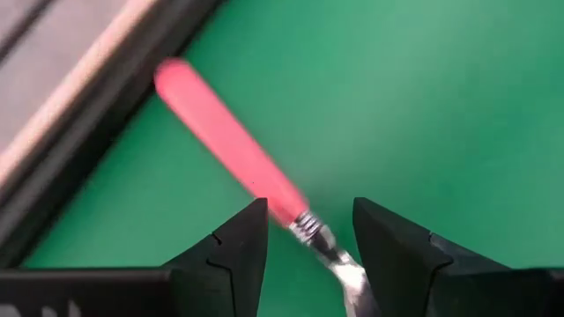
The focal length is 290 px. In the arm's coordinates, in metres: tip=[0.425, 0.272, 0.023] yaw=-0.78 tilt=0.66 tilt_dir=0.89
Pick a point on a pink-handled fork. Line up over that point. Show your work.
Pink-handled fork: at (238, 151)
Spot straight below the gripper: (311, 211)
Error right in the image ≈ -0.029 m
Error up in the image ≈ 0.025 m
Image right, in the arm's axes = (cos(yaw), sin(yaw)) = (cos(-0.78), sin(-0.78)) = (0.711, -0.703)
Image up, in the arm's axes = (-sin(yaw), cos(yaw)) = (0.703, 0.711)
Move = error right × image right + error up × image up = -0.029 × (0.711, -0.703) + 0.025 × (0.703, 0.711) = (-0.003, 0.038) m
New position = tip + move = (0.425, 0.272) + (-0.003, 0.038) = (0.422, 0.310) m
Length of the move = √((-0.003)² + 0.038²) = 0.038 m
Lined up already (within 0.02 m)? 0.038 ≥ 0.02, so no
